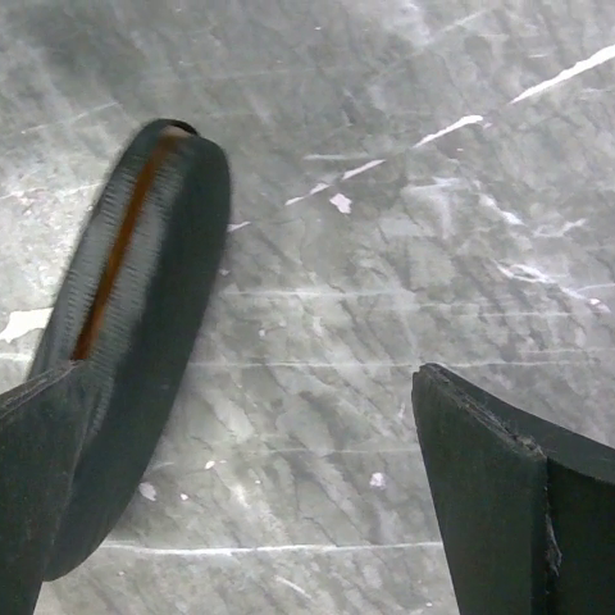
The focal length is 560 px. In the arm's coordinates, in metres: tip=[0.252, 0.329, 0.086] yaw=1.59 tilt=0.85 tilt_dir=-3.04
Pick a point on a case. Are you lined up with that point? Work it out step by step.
Case: pixel (156, 256)
Spot straight below the gripper: (275, 347)
Error right in the image ≈ -0.034 m
Error up in the image ≈ 0.034 m
Image right, in the arm's axes = (cos(yaw), sin(yaw)) = (cos(1.59), sin(1.59)) = (-0.019, 1.000)
Image up, in the arm's axes = (-sin(yaw), cos(yaw)) = (-1.000, -0.019)
Move = error right × image right + error up × image up = -0.034 × (-0.019, 1.000) + 0.034 × (-1.000, -0.019) = (-0.033, -0.035) m
New position = tip + move = (0.252, 0.329) + (-0.033, -0.035) = (0.219, 0.294) m
Distance to move = √((-0.033)² + (-0.035)²) = 0.048 m
Lined up (within 0.02 m)? 0.048 ≥ 0.02, so no
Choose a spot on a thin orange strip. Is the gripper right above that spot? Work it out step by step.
Thin orange strip: pixel (119, 244)
Spot straight below the gripper: (275, 347)
Error right in the image ≈ -0.044 m
Error up in the image ≈ 0.037 m
Image right, in the arm's axes = (cos(yaw), sin(yaw)) = (cos(1.59), sin(1.59)) = (-0.019, 1.000)
Image up, in the arm's axes = (-sin(yaw), cos(yaw)) = (-1.000, -0.019)
Move = error right × image right + error up × image up = -0.044 × (-0.019, 1.000) + 0.037 × (-1.000, -0.019) = (-0.036, -0.045) m
New position = tip + move = (0.252, 0.329) + (-0.036, -0.045) = (0.216, 0.284) m
Distance to move = √((-0.036)² + (-0.045)²) = 0.058 m
Lined up (within 0.02 m)? 0.058 ≥ 0.02, so no
